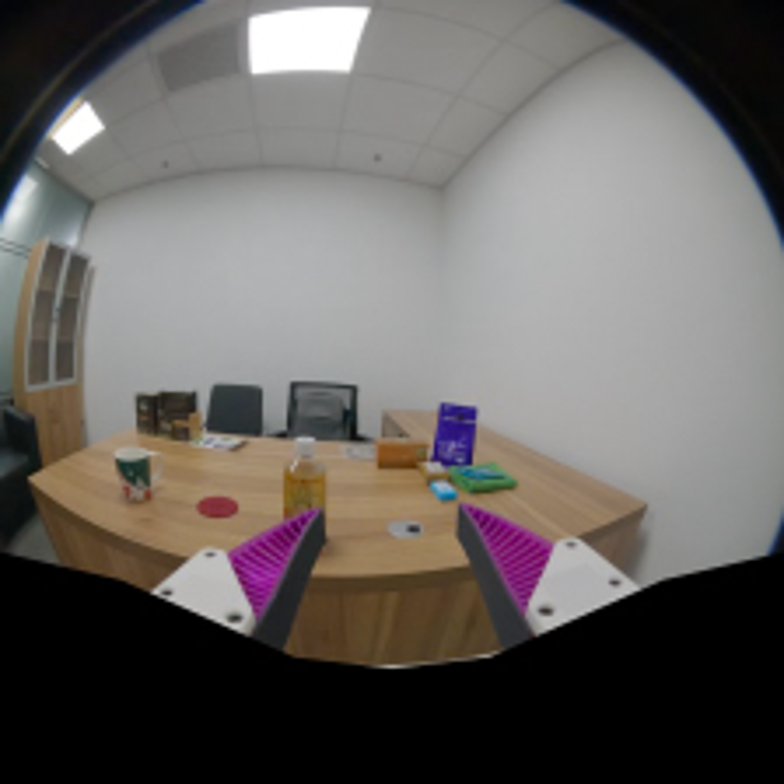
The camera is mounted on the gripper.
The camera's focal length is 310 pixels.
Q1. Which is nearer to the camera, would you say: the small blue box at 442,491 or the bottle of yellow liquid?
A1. bottle of yellow liquid

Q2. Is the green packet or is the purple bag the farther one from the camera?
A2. purple bag

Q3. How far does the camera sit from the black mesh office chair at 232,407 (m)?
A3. 1.755

